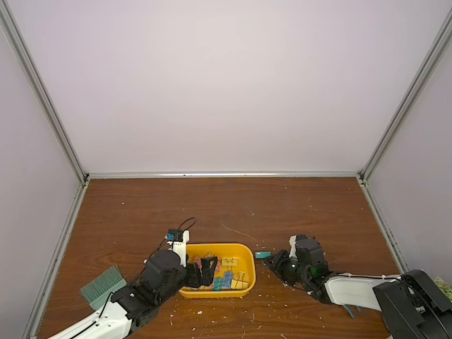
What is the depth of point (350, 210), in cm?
113.0
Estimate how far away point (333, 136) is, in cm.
111.0
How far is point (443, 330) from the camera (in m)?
0.436
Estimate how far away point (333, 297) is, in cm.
66.4
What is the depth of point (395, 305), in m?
0.474
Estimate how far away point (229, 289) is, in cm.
91.1
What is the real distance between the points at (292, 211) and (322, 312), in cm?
37.3
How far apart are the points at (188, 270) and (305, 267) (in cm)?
29.1
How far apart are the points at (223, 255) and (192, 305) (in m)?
0.189
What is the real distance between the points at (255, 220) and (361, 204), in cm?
42.8
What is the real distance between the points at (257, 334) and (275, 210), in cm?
46.2
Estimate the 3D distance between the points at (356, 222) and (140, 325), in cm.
87.2
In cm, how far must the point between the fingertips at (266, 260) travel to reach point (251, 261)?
6.5
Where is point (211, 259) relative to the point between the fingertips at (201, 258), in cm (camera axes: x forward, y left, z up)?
-6.2, -2.6, 1.1
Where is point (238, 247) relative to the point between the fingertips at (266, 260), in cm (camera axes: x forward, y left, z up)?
-0.9, 8.9, 4.2
